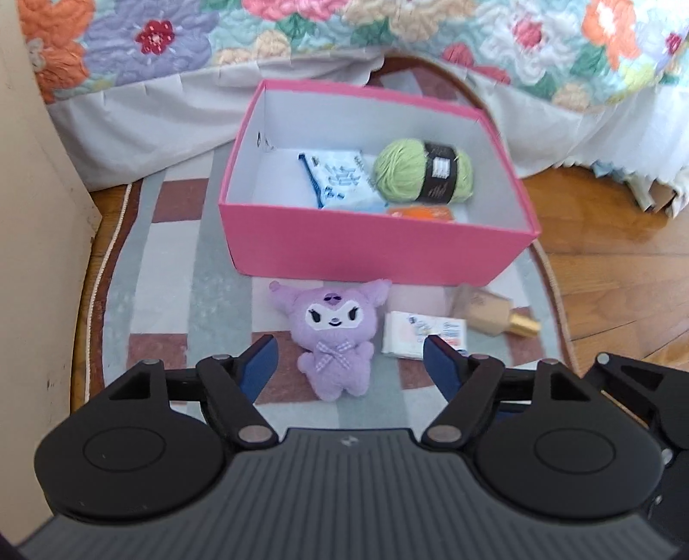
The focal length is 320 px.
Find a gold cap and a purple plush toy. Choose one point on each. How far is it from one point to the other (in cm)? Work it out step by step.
Gold cap: at (525, 325), depth ≈ 30.8 cm
Purple plush toy: at (333, 331), depth ≈ 26.3 cm
Gap in the image plane ≈ 20.4 cm
Depth gap = 30.8 − 26.3 = 4.5 cm
Straight-line distance = √(gap in the image plane² + depth gap²) = √(20.4² + 4.5²) = 20.9 cm
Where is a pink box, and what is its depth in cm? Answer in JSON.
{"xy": [374, 247], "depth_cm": 27.3}
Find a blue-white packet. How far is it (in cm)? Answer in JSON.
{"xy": [338, 179], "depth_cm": 36.8}
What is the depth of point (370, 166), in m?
0.42
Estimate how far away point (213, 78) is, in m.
0.33
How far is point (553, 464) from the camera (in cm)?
4.5
